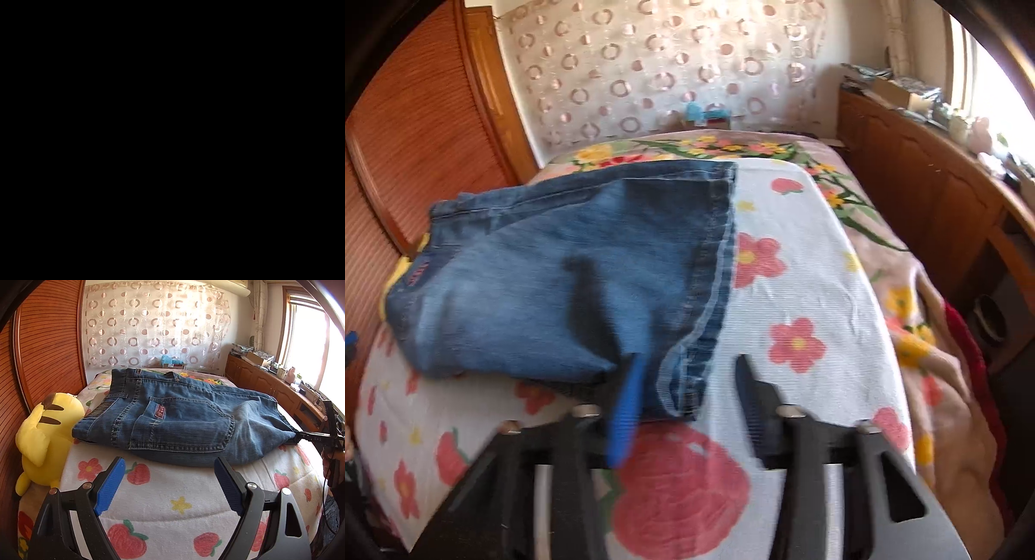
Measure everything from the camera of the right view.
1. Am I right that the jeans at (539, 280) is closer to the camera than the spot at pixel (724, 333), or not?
No.
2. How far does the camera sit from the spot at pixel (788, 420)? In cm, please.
The spot at pixel (788, 420) sits 7.3cm from the camera.
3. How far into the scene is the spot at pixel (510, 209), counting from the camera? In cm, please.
The z-distance from the camera to the spot at pixel (510, 209) is 25.8cm.
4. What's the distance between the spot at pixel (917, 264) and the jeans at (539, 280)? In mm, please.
distance from the spot at pixel (917, 264) to the jeans at (539, 280) is roughly 719mm
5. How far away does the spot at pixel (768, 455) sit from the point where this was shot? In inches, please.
The distance between the lens and the spot at pixel (768, 455) is 2.5in.
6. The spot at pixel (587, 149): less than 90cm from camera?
No.
